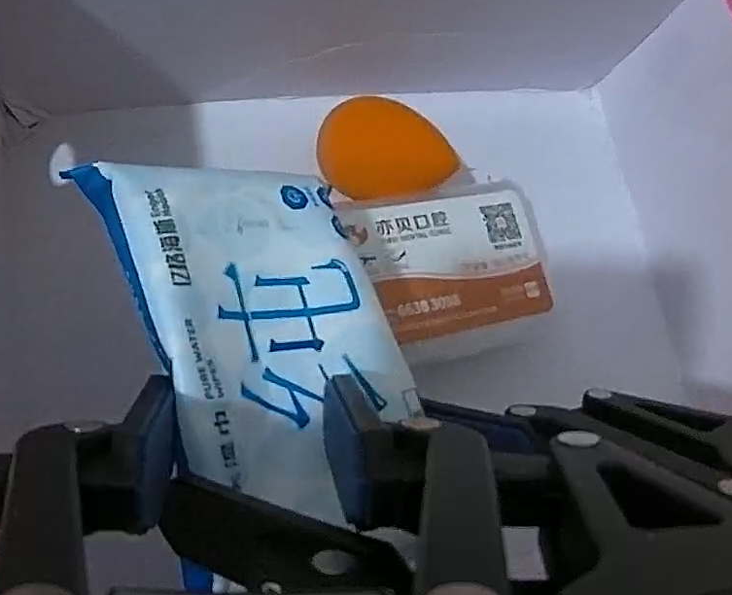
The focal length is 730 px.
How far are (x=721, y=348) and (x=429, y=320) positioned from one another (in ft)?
0.481

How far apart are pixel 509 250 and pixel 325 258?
0.110 metres

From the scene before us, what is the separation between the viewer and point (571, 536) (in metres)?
0.085

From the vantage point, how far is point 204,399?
143mm

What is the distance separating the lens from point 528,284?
0.854 ft

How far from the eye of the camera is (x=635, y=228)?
330 millimetres

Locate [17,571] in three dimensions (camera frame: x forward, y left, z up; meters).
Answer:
(0.065, 0.035, -0.029)

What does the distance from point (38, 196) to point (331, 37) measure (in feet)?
0.401

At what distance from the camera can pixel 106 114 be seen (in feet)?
0.848

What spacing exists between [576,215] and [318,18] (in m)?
0.152

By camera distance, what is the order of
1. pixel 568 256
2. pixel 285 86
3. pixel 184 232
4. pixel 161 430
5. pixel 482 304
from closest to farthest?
pixel 161 430 → pixel 184 232 → pixel 482 304 → pixel 285 86 → pixel 568 256

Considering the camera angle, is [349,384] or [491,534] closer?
[491,534]

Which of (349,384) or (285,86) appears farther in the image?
(285,86)

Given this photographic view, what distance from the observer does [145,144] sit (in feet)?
0.858

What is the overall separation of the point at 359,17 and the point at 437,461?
0.191m

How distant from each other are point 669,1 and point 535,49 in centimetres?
6.6

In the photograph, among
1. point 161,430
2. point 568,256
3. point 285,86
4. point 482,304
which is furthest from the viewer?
point 568,256

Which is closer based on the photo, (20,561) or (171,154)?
(20,561)

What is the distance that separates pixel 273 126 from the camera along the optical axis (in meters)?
0.282

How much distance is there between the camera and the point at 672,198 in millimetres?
312

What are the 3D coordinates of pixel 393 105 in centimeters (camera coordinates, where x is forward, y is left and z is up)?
(25.9, -1.1, 7.0)

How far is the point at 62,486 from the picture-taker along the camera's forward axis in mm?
82

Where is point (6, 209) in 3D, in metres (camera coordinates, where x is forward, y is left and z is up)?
(0.230, 0.125, 0.029)
